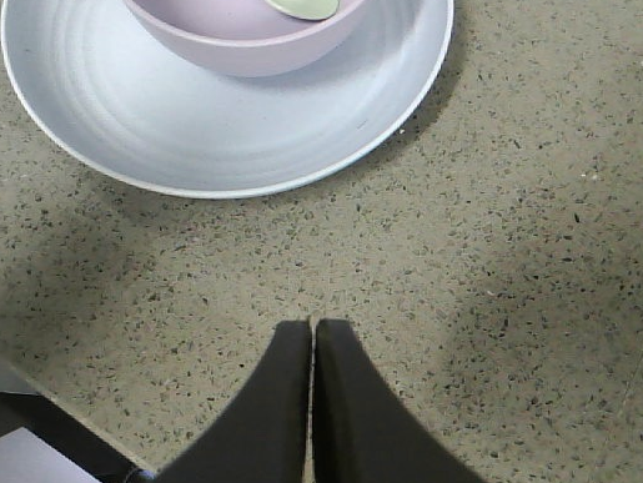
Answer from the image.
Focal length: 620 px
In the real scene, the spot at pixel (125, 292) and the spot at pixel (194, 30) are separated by 13.4 centimetres, point to point.
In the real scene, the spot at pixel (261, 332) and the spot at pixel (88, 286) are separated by 8.1 centimetres, point to point.
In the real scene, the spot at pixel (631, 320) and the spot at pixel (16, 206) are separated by 28.1 centimetres, point to point.
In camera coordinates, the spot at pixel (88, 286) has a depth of 27.9 centimetres.
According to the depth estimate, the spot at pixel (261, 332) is 27.1 centimetres from the camera.
